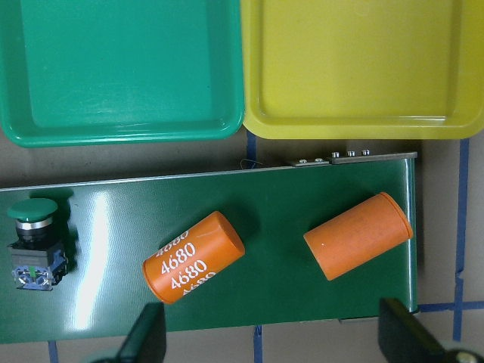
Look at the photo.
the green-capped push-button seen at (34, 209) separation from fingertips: 25.8 cm
